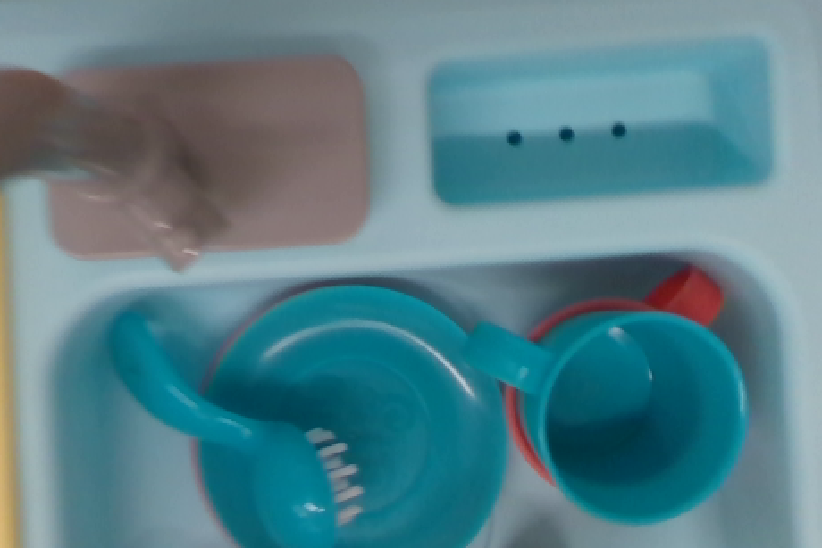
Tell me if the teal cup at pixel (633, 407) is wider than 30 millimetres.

Yes

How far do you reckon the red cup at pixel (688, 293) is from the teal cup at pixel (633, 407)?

Around 40 millimetres, point to point.

